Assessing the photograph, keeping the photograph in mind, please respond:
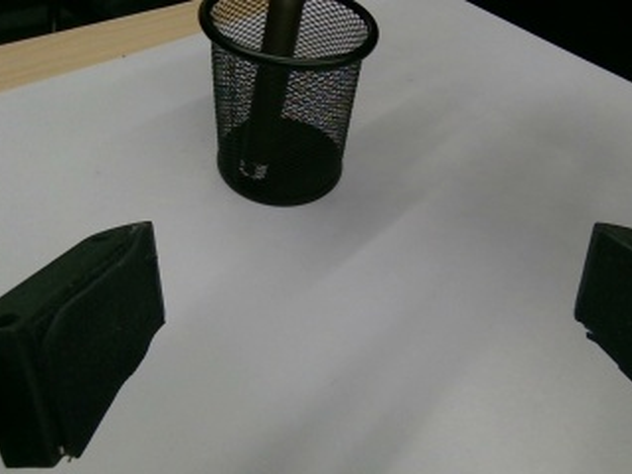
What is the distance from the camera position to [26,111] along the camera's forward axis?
0.985 ft

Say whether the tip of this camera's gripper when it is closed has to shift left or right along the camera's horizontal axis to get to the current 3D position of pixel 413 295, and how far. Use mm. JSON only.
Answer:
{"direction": "right", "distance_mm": 39}

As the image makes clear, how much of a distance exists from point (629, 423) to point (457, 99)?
0.906 ft

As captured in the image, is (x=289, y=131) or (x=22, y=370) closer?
(x=22, y=370)

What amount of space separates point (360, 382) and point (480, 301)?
0.291 feet

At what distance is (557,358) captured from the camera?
22.3cm

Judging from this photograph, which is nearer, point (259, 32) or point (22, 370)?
point (22, 370)

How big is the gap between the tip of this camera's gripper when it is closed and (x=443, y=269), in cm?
15.5

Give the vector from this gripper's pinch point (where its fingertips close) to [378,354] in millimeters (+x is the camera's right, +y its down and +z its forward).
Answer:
(15, 57, 104)

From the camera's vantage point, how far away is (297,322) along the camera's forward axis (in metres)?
0.222

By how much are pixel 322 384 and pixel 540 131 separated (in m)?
0.295

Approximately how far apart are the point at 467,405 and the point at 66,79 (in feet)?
1.139

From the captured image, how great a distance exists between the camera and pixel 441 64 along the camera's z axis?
0.411 meters

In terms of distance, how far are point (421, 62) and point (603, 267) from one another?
37.6 centimetres

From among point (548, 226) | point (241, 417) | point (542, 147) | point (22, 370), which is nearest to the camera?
point (22, 370)

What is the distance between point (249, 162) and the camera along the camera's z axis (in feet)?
0.818

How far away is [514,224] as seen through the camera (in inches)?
11.17

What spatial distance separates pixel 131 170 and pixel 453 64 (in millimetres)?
314

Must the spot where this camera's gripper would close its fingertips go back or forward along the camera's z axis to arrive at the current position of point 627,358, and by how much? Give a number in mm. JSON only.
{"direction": "back", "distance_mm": 36}

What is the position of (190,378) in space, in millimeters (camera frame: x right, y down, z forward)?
(-57, 64, 198)

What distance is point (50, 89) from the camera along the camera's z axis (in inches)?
12.52

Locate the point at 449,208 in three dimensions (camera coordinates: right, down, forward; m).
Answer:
(0.091, -0.019, 0.287)

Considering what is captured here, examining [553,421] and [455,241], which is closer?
[553,421]

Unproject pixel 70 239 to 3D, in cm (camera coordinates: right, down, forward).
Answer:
(-13.2, 0.2, 23.9)

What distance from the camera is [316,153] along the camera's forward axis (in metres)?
0.247

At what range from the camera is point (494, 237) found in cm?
27.4

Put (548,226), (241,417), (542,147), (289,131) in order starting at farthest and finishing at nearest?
(542,147), (548,226), (289,131), (241,417)
